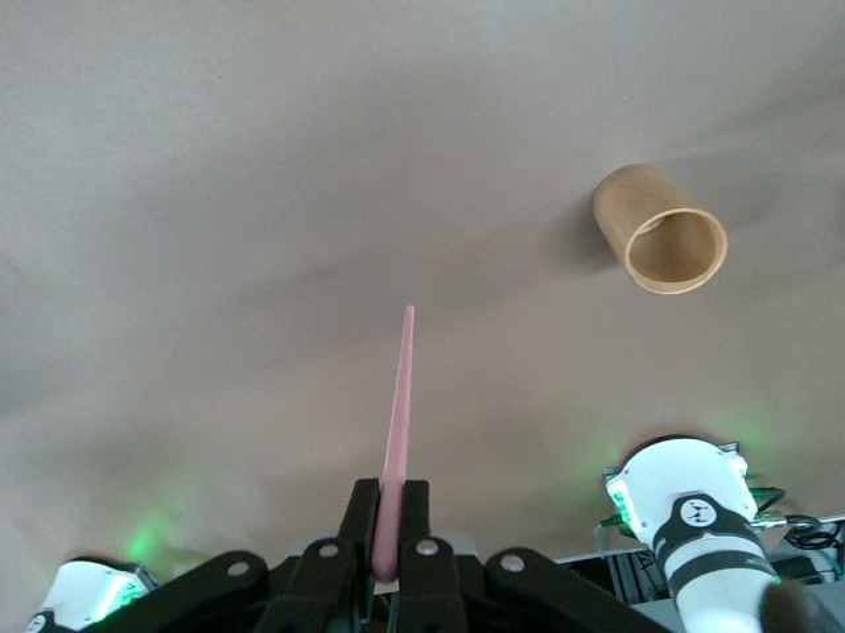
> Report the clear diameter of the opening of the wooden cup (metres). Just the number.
0.074
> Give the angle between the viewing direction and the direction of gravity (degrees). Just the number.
32
